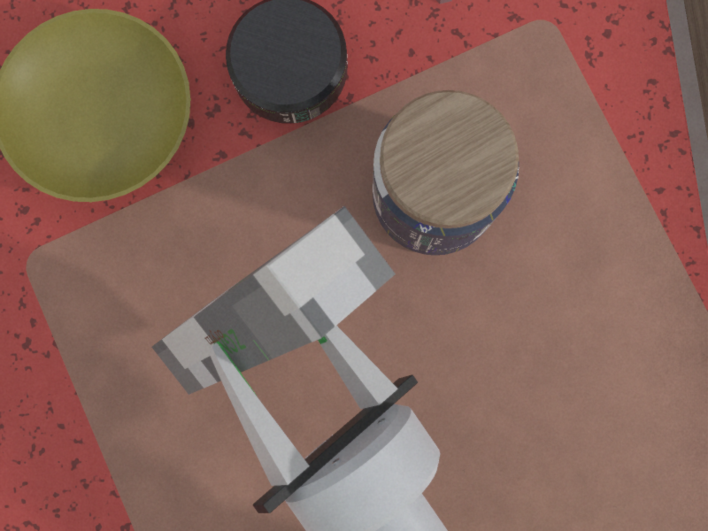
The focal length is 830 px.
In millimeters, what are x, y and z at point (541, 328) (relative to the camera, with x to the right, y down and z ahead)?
(132, 45, 583)

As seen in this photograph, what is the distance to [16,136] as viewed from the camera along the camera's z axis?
58.8 cm

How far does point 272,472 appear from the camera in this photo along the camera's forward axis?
42.8cm

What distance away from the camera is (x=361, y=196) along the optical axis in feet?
1.958

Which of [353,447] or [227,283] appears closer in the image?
[353,447]

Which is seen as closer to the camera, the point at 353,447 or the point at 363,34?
the point at 353,447

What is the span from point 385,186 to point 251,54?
15.6cm

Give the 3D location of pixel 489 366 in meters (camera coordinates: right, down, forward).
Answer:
(0.095, 0.071, 0.580)

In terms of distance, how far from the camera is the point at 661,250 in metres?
0.589

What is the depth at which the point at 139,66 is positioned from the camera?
605 millimetres

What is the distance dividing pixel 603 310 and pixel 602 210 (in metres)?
0.072

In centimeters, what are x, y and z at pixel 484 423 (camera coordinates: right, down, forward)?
(9.1, 11.0, 57.5)

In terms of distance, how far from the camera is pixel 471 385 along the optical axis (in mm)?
579

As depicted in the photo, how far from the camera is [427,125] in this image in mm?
489

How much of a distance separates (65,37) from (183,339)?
26.8 cm

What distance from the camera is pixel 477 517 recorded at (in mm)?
567

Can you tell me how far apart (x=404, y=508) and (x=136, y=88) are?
36.5cm

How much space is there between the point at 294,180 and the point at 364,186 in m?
0.051

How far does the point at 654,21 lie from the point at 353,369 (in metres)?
0.360

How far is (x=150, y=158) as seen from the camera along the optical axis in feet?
1.940
